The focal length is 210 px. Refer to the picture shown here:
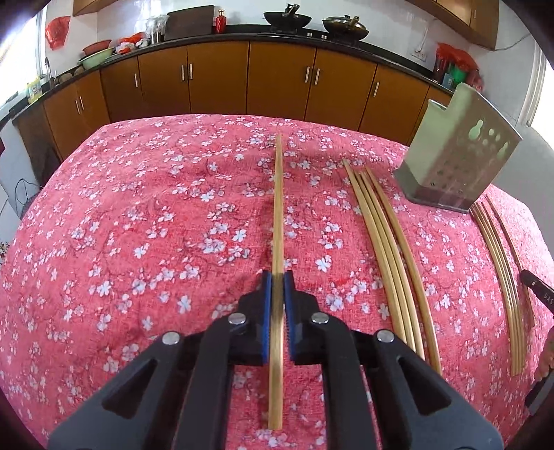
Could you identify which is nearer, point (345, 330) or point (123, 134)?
point (345, 330)

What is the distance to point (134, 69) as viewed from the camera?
88.0 centimetres

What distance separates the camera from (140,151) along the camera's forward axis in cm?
20.4

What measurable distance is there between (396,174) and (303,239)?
0.534ft

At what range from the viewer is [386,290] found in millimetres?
129

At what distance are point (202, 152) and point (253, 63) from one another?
1138 mm

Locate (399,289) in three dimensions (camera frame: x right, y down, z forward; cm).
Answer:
(8.7, 4.5, 12.7)

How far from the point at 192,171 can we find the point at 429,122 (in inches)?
9.48

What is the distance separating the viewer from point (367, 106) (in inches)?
44.10

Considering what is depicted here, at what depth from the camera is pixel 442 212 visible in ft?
0.645

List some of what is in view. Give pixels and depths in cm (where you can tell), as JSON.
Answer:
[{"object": "counter", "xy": [138, 207], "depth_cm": 15.2}, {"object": "perforated beige utensil holder", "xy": [454, 155]}]

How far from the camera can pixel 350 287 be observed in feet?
0.428

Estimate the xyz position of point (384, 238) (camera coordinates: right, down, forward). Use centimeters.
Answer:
(8.7, 1.0, 15.6)

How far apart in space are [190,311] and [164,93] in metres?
1.501

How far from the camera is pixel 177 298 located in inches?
4.46

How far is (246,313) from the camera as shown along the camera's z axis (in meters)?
0.083

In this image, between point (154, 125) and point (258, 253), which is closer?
point (258, 253)

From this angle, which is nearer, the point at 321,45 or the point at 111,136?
the point at 111,136
